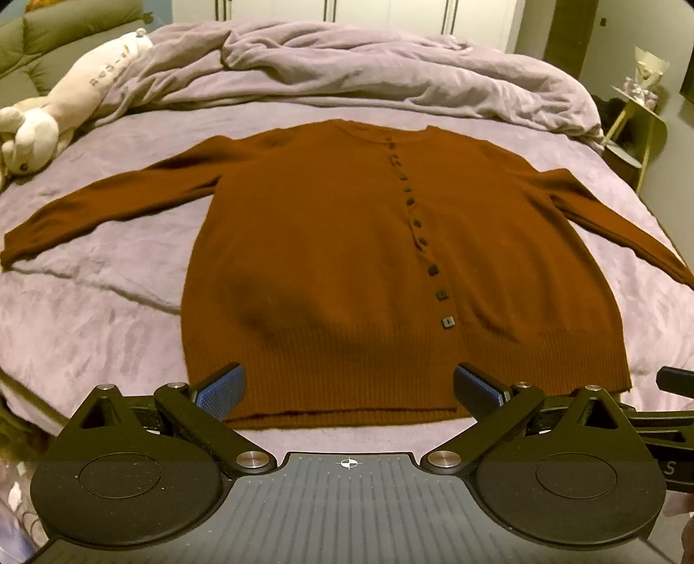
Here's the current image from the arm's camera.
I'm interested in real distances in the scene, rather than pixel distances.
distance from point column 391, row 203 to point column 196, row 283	236 millimetres
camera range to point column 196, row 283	281 millimetres
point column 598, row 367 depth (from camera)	247 millimetres
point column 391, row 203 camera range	377 millimetres
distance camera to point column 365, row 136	511 millimetres
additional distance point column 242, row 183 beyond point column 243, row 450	317 millimetres
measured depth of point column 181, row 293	285 millimetres
